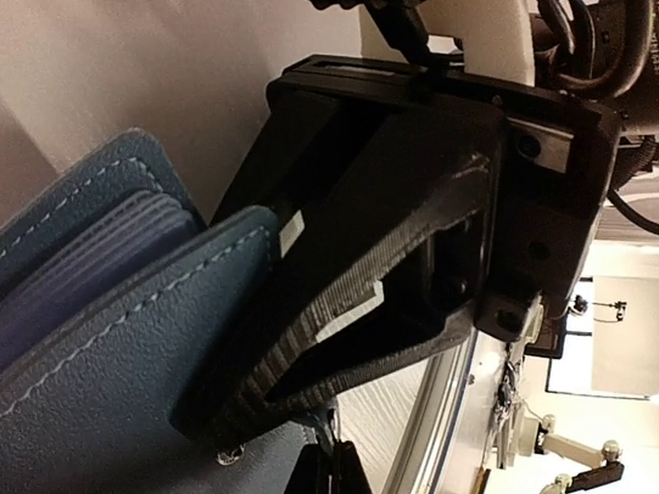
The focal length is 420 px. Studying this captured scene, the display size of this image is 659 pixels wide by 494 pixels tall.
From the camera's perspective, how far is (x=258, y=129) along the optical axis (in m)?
0.135

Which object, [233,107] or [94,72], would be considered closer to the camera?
[94,72]

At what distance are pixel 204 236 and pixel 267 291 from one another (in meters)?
0.016

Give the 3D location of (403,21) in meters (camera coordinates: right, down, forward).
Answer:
(0.017, -0.051, 0.083)

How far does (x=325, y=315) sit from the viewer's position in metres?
0.073

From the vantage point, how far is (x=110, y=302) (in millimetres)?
53

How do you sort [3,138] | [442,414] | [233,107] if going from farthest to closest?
[442,414], [233,107], [3,138]

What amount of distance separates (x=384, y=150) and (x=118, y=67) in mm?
68

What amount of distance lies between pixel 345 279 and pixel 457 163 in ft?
0.097

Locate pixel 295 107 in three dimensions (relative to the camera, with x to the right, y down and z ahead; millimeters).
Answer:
(-9, -36, 103)

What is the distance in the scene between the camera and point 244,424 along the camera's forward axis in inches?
2.98

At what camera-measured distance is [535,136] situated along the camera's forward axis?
0.275 ft

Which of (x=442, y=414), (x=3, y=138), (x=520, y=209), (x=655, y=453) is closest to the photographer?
(x=3, y=138)

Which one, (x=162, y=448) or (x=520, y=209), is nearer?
(x=162, y=448)

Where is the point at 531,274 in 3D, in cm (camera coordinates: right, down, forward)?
(5.4, 0.7, 10.2)

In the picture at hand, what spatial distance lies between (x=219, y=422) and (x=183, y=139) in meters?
0.076

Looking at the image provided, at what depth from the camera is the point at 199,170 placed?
11.5 centimetres

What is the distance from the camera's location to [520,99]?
0.282ft

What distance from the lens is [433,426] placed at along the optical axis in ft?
1.022

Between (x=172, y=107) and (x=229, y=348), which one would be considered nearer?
(x=229, y=348)

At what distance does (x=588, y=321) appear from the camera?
465.1cm

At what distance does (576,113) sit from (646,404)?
5395 mm

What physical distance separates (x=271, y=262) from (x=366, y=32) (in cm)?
7.6
